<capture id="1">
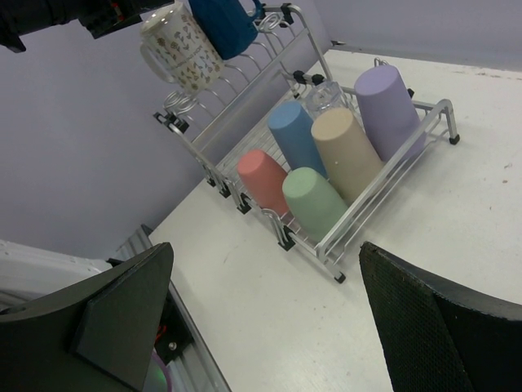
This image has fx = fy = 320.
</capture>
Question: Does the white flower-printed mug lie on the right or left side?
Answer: Left.

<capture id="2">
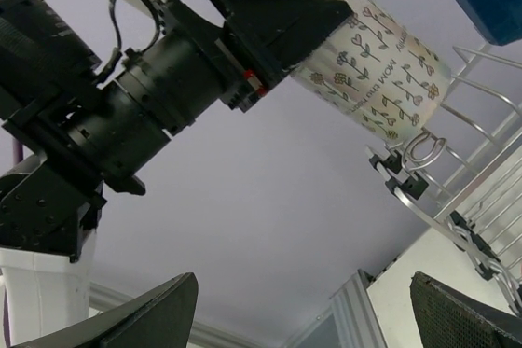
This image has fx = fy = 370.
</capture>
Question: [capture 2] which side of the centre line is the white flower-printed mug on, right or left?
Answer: Right.

